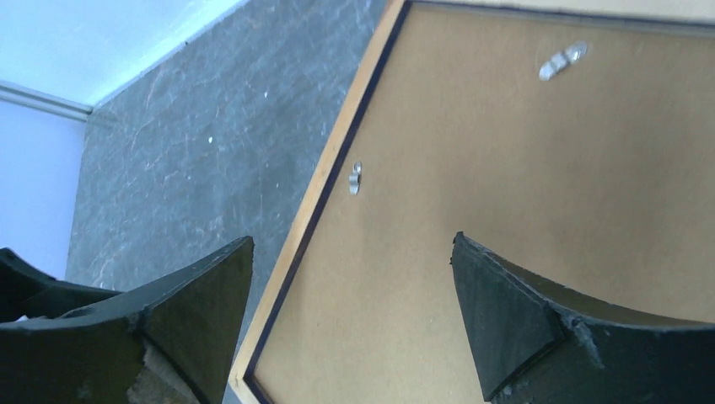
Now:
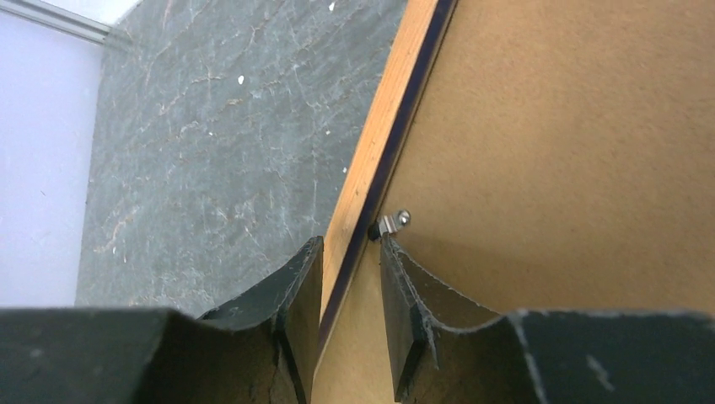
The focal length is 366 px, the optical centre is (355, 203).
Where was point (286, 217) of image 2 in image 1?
[244, 221]
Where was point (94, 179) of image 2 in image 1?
[78, 232]
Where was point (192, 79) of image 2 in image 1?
[173, 142]
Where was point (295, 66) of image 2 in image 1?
[246, 128]
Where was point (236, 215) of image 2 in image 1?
[210, 228]
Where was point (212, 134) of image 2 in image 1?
[190, 178]
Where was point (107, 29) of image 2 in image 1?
[89, 109]
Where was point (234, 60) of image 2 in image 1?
[205, 127]
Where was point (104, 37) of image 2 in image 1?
[87, 116]
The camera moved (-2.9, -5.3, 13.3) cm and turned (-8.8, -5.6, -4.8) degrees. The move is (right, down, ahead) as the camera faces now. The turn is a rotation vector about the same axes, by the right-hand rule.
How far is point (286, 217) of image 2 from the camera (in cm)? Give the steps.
Same point in image 1: (244, 221)
Lens distortion: small
With the camera's turn undone = (244, 221) rotated by (8.8, 5.6, 4.8) degrees = (283, 157)
Disparity in y = 157 - 217 = -60 px
Pixels from centre = 157 - 203 = -46 px
Depth = (focal length * move down - pixels from centre * move ahead) / disparity = (366 * (-5.3) - (-46) * 13.3) / (-60) = (-1939.8 - (-611.8)) / (-60) = -1328 / (-60) = 22.1 cm
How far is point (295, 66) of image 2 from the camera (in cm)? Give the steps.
Same point in image 1: (246, 128)
Lens distortion: small
With the camera's turn undone = (246, 128) rotated by (8.8, 5.6, 4.8) degrees = (289, 62)
Disparity in x = 289 - 295 = -6 px, too small to triangulate
Depth ≈ 22.5 cm
